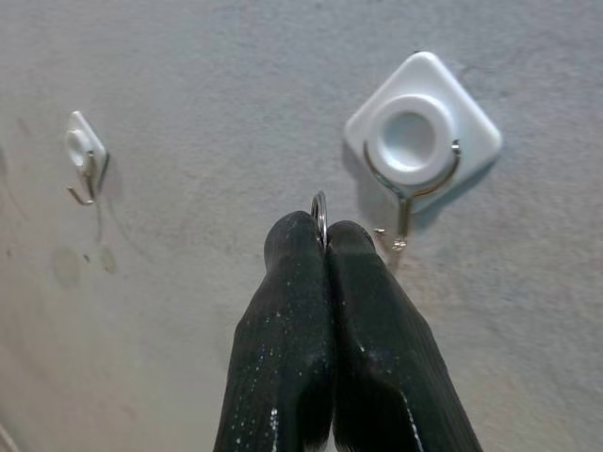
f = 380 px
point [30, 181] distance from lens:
0.351 m
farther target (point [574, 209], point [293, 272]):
point [574, 209]
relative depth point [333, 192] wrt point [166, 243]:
-0.086 m
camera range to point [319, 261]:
0.074 m
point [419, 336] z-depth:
0.061 m
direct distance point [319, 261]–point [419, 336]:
0.023 m
